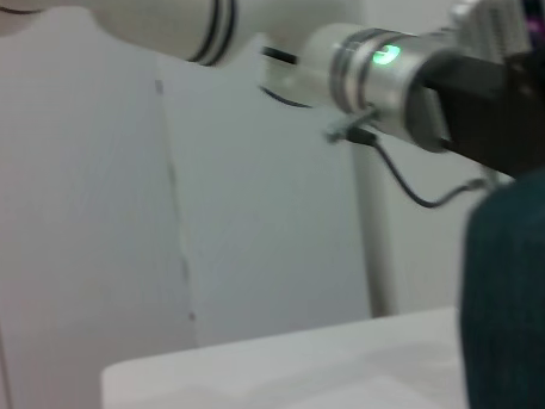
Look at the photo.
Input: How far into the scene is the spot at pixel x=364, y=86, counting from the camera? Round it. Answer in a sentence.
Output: I'd say 18 inches.
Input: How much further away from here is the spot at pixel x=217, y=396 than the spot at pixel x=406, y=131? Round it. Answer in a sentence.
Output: It's 8 inches farther away.
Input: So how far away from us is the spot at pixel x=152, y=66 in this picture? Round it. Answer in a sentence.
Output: The camera is 54 inches from the spot at pixel x=152, y=66.
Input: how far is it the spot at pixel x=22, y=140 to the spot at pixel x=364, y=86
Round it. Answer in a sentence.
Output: They're about 42 inches apart.
